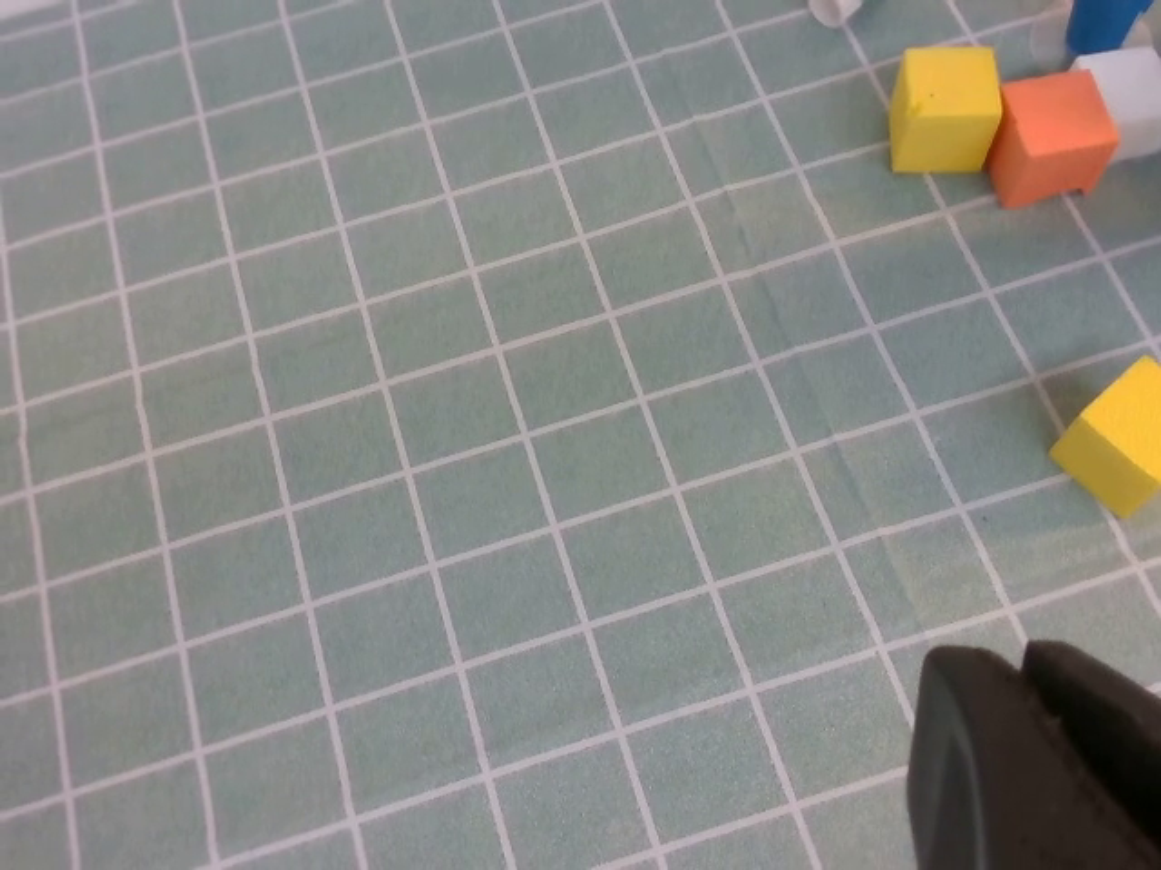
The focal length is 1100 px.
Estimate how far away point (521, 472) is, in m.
0.439
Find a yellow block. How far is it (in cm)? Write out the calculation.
Location: (946, 104)
Edge pixels: (946, 48), (946, 171)
Size in pixels = 171 - 48 = 123 px
Physical size ~ 4.9 cm
Depth = focal length * physical size / size in pixels = 1100 * 4.9 / 123 = 43.8 cm
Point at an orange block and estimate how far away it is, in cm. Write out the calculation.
Location: (1054, 145)
Edge pixels: (1036, 78), (1062, 193)
Size in pixels = sqrt((1062 - 1036)**2 + (193 - 78)**2) = 118 px
Physical size ~ 4.7 cm
Depth = focal length * physical size / size in pixels = 1100 * 4.7 / 118 = 43.8 cm
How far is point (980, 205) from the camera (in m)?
0.463
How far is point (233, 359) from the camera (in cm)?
47.2
